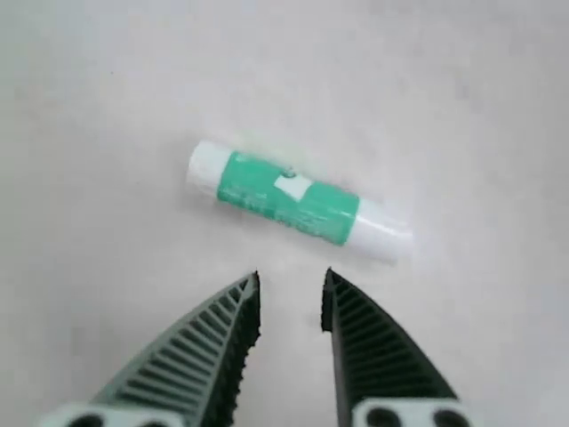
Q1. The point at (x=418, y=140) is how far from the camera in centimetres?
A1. about 14.7 centimeters

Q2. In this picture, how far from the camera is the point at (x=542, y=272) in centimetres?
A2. about 15.2 centimeters

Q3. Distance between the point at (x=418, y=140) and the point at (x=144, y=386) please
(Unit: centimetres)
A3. about 11.8 centimeters

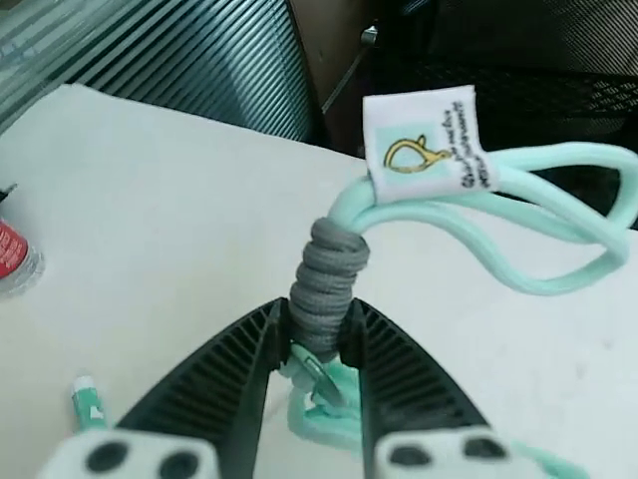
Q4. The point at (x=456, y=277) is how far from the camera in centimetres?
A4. about 41.0 centimeters

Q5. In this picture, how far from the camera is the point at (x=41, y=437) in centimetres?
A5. about 36.8 centimeters

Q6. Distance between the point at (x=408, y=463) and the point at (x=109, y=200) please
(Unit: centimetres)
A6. about 50.9 centimeters

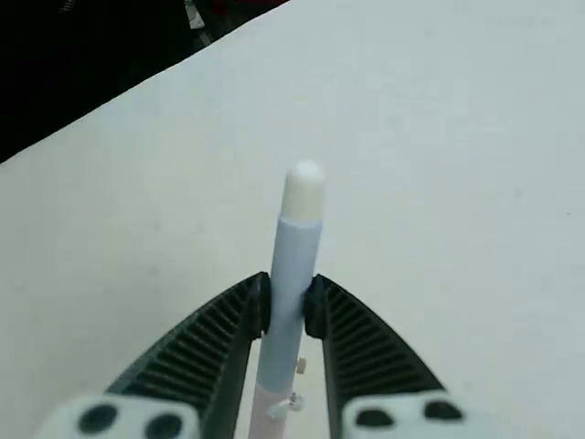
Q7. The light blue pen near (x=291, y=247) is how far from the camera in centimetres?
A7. about 12.6 centimeters

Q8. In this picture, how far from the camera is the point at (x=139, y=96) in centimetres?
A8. about 34.8 centimeters

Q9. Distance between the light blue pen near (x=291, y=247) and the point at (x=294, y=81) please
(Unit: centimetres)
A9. about 23.6 centimeters

